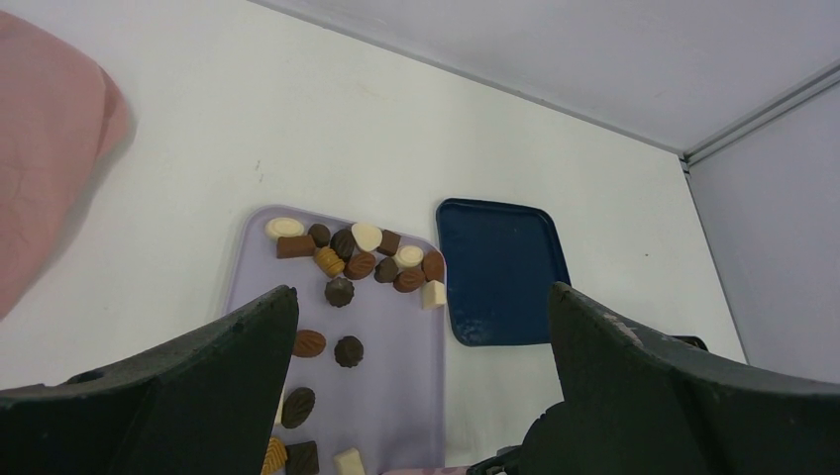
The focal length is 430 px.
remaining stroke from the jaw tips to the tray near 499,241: 27.0 centimetres
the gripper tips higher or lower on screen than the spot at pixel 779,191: Lower
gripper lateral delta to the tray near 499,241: Right: 9.9 centimetres
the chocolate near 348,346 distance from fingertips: 28.1 centimetres
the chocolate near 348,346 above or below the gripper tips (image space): Below
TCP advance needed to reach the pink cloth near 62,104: 22.9 centimetres
